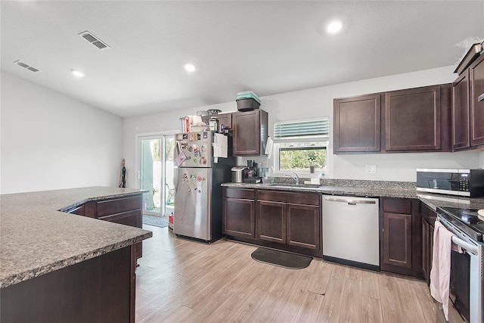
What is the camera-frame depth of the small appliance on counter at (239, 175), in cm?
376.4
